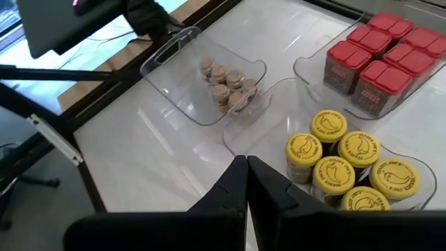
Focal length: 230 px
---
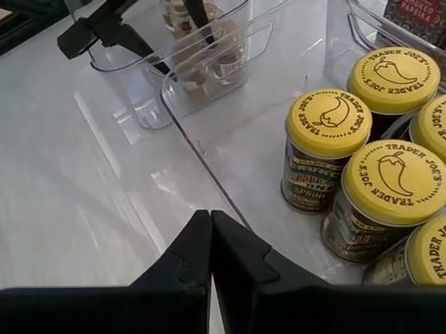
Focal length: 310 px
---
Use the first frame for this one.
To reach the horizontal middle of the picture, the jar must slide left.
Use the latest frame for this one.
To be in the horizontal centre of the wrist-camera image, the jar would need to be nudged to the left.
